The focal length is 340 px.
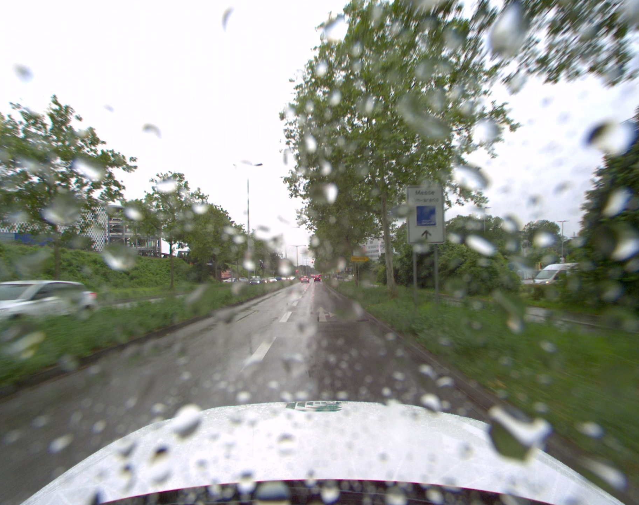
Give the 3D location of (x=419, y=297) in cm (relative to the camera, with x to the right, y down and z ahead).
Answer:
(495, 224, 1709)

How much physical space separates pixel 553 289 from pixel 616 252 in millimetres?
5682

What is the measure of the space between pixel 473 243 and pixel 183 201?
24.6 metres

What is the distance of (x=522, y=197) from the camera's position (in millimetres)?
9438

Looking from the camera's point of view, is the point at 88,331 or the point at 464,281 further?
the point at 464,281

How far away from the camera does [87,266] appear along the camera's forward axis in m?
41.9

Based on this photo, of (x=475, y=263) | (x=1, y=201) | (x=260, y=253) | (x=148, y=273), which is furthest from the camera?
(x=260, y=253)

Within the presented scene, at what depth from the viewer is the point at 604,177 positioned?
11.2 m

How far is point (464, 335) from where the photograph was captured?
5569mm

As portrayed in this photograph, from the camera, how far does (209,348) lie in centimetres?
703

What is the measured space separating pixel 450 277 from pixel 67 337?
24954mm

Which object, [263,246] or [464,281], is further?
[263,246]

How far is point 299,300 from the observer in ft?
67.8

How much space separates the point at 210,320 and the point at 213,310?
1.84 metres

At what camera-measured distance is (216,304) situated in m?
14.6

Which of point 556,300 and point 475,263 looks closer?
point 556,300

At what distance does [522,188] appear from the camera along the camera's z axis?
9.47 meters

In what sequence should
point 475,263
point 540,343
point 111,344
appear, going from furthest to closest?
point 475,263, point 111,344, point 540,343

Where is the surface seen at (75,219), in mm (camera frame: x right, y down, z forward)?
(-14799, -1955, 20294)

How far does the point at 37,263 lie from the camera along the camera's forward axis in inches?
1397

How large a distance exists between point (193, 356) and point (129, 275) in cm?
4942

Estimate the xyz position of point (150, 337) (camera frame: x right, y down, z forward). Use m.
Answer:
(-4.22, 2.10, 8.25)

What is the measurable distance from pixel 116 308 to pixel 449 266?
2382 centimetres
